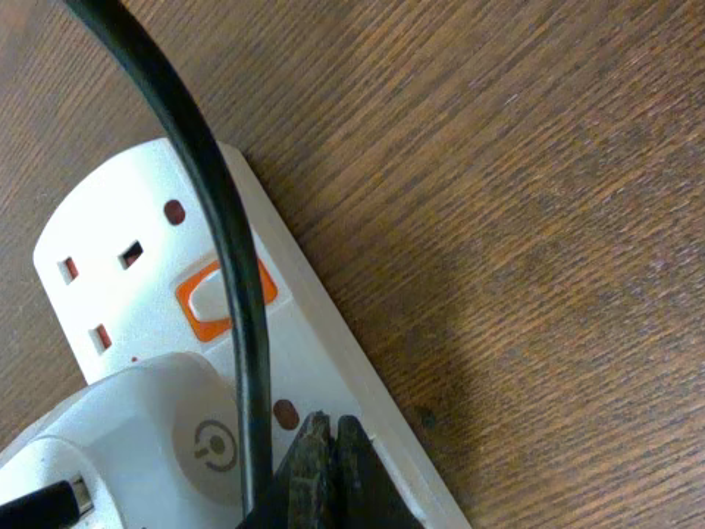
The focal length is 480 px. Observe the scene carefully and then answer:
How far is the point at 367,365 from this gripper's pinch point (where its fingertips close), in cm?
2.4

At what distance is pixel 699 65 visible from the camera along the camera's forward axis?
97 millimetres

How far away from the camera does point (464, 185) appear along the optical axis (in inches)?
4.55

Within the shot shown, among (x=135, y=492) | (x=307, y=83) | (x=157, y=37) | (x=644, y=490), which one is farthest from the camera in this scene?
(x=157, y=37)

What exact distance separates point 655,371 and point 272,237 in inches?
3.49

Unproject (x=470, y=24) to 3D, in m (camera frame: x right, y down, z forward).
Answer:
(0.028, -0.058, 0.115)

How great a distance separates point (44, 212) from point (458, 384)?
0.541 ft

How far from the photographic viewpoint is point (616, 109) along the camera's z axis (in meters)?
0.103

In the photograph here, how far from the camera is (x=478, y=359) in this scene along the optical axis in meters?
0.114

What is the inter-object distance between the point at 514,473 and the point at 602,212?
62 mm

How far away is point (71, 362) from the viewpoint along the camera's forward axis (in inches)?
6.81

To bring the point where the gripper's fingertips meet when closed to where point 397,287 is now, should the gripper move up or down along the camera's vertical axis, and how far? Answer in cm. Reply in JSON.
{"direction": "up", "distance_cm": 2.9}

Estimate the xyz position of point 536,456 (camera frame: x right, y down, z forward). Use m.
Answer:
(0.042, 0.044, 0.110)

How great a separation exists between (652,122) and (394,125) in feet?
0.186

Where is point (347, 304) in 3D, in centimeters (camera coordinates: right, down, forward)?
(-0.1, 1.1, 12.8)

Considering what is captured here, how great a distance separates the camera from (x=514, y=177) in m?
0.111

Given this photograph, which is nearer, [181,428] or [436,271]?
[181,428]

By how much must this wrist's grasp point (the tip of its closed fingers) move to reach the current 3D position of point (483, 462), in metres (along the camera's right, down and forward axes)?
(0.035, 0.012, 0.019)

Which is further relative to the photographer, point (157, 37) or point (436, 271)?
point (157, 37)

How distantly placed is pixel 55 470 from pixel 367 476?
5.7 centimetres

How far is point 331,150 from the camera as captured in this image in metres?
0.129

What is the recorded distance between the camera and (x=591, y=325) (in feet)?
0.345

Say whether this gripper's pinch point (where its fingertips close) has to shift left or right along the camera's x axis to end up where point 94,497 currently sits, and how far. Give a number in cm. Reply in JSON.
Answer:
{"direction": "left", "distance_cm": 4.0}

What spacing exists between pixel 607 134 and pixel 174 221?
0.330 ft

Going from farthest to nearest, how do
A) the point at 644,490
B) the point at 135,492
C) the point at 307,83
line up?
the point at 307,83 → the point at 644,490 → the point at 135,492

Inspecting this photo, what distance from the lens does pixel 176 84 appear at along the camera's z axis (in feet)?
0.281

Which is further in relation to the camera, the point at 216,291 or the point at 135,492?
the point at 216,291
